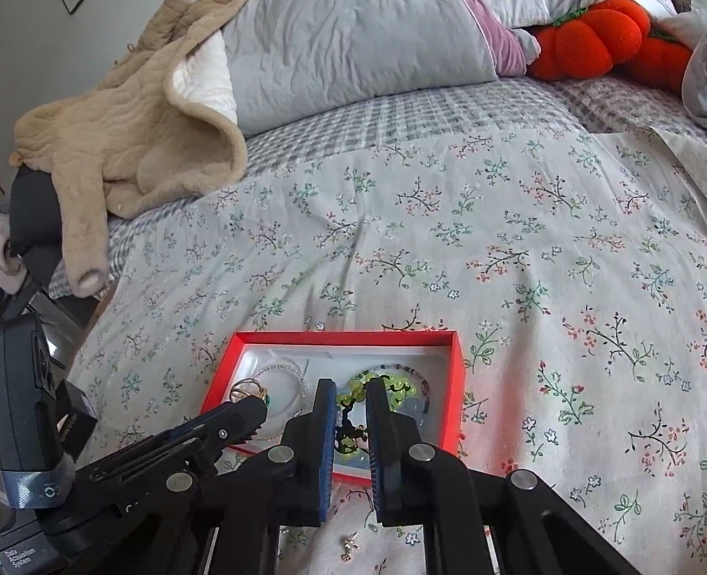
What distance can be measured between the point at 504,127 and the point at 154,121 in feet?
3.105

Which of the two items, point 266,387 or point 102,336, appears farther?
point 102,336

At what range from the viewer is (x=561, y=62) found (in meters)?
0.464

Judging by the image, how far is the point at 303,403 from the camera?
0.221m

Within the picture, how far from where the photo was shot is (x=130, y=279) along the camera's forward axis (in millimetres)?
616

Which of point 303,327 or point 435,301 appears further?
point 303,327

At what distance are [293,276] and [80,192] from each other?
0.894 meters

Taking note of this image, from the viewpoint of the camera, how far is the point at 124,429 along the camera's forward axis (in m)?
0.302

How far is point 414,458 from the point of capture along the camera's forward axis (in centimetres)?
7.4

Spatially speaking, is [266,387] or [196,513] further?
[266,387]

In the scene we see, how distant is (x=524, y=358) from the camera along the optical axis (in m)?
0.214

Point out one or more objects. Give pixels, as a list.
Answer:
- orange plush (594,37)

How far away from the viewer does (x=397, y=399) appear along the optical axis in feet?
0.616

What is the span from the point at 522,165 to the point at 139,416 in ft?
1.807

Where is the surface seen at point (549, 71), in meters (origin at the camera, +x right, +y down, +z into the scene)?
(0.412, -0.466, 0.501)

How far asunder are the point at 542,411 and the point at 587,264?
0.143 metres

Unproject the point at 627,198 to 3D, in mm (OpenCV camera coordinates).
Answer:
(317, -109, 277)

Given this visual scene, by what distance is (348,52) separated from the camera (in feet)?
1.831
